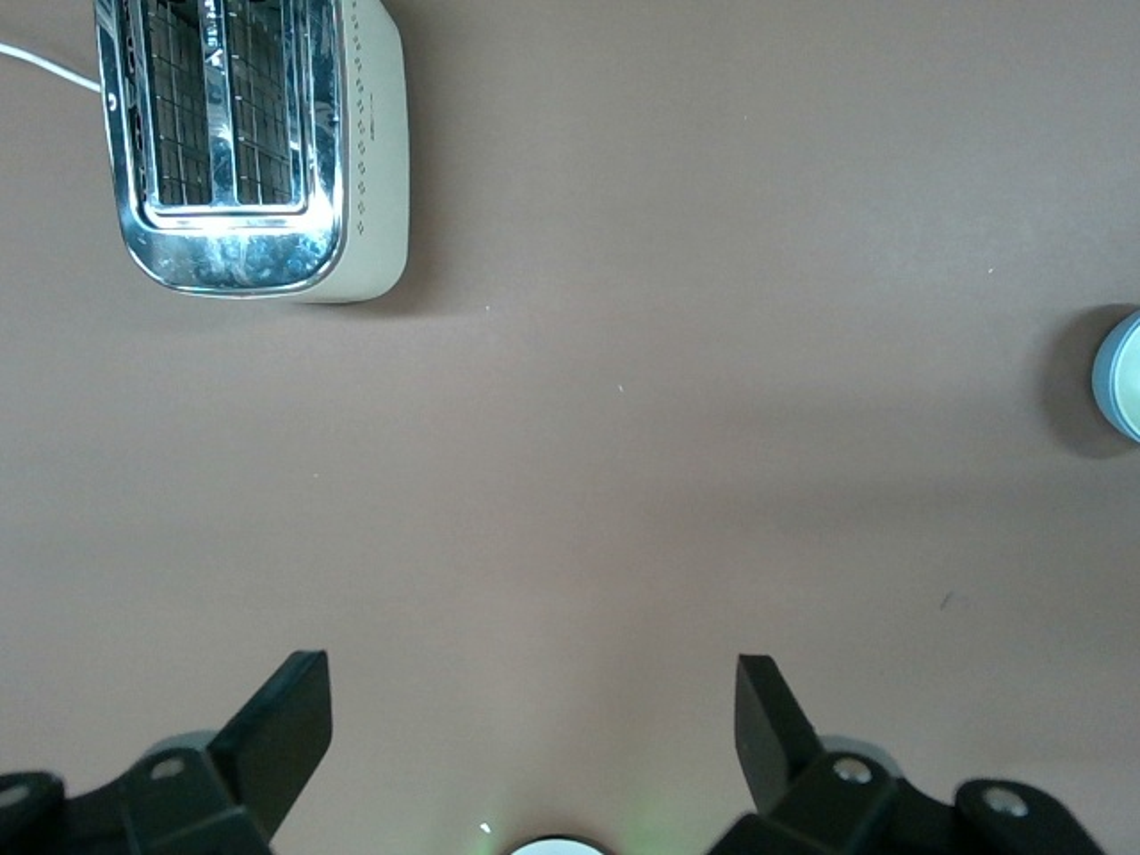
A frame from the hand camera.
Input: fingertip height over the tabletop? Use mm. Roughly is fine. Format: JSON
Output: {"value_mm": 475}
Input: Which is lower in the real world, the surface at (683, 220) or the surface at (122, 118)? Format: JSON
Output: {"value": "surface at (683, 220)"}
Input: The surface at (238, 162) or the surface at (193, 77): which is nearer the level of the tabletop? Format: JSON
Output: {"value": "surface at (193, 77)"}
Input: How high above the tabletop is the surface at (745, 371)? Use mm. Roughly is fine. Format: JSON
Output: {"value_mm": 0}
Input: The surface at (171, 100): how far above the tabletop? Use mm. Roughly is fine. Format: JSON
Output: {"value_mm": 151}
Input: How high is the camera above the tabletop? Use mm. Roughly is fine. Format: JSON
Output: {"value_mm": 626}
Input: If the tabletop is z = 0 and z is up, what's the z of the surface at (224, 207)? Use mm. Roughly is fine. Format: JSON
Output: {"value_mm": 171}
